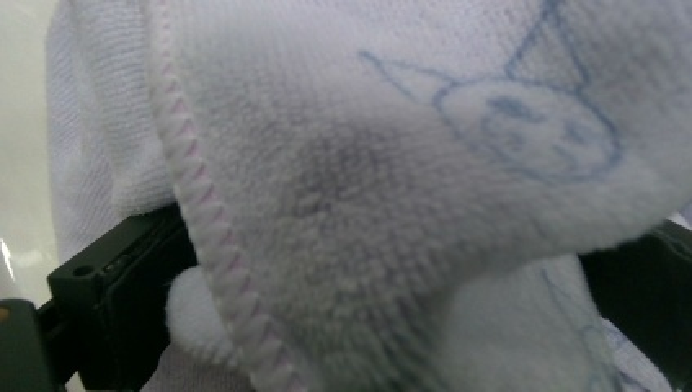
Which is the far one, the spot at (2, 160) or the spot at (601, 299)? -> spot at (2, 160)
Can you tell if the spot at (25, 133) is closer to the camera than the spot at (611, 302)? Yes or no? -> No.
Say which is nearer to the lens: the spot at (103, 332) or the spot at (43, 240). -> spot at (103, 332)
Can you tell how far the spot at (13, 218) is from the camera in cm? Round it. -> 11
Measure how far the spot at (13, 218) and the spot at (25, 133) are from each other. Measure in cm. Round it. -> 3
